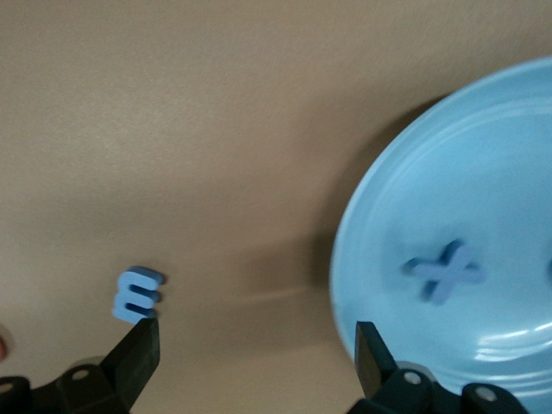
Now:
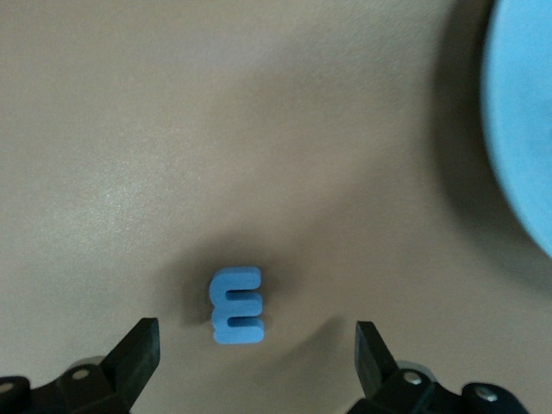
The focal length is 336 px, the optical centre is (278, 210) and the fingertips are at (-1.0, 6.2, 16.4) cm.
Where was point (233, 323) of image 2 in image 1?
[128, 307]
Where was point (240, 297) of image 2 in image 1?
[139, 292]
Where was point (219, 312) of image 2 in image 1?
[121, 296]
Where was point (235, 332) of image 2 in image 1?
[127, 314]
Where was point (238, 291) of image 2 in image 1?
[139, 287]
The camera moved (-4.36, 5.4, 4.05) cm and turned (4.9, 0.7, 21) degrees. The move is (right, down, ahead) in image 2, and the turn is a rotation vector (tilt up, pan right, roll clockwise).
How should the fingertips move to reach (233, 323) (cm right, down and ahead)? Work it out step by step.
In image 1: (128, 307)
Lens distortion: small
Corrected for the turn = (128, 307) rotated by (-4.9, -0.7, -21) degrees = (170, 390)
Shift in y = 390 - 323 = 67 px
Pixels from centre = 390 - 210 = 180 px
Depth = (focal length * move down - pixels from centre * move ahead) / shift = (336 * 5.4 - 180 * 4.05) / 67 = (1814.4 - 729) / 67 = 1085.4 / 67 = 16.2 cm
Right of the camera = (x - centre x) * depth / focal length = (233 - 278) * 16.2 / 336 = -2.2 cm
Down from the camera = (y - centre y) * depth / focal length = (323 - 210) * 16.2 / 336 = 5.4 cm
Offset = (right, down, depth) - fingertips = (-2.2, 5.4, 16.2) - (-1.0, 6.2, 16.4) = (-1.2, -0.8, -0.2) cm
Is that point where the fingertips would close? yes
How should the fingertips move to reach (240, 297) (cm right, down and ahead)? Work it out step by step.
In image 1: (139, 292)
Lens distortion: small
Corrected for the turn = (139, 292) rotated by (-4.9, -0.7, -21) degrees = (175, 370)
Shift in y = 370 - 297 = 73 px
Pixels from centre = 370 - 210 = 160 px
Depth = (focal length * move down - pixels from centre * move ahead) / shift = (336 * 5.4 - 160 * 4.05) / 73 = (1814.4 - 648) / 73 = 1166.4 / 73 = 16.0 cm
Right of the camera = (x - centre x) * depth / focal length = (240 - 278) * 16.0 / 336 = -1.8 cm
Down from the camera = (y - centre y) * depth / focal length = (297 - 210) * 16.0 / 336 = 4.1 cm
Offset = (right, down, depth) - fingertips = (-1.8, 4.1, 16.0) - (-1.0, 6.2, 16.4) = (-0.8, -2.1, -0.4) cm
Is that point where the fingertips would close? no
